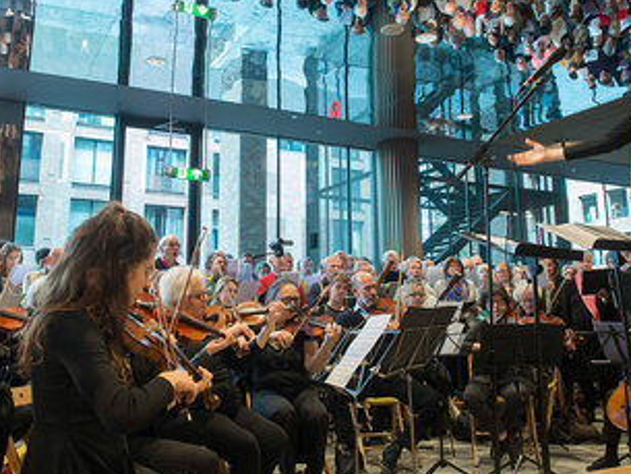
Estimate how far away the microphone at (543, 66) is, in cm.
275.2
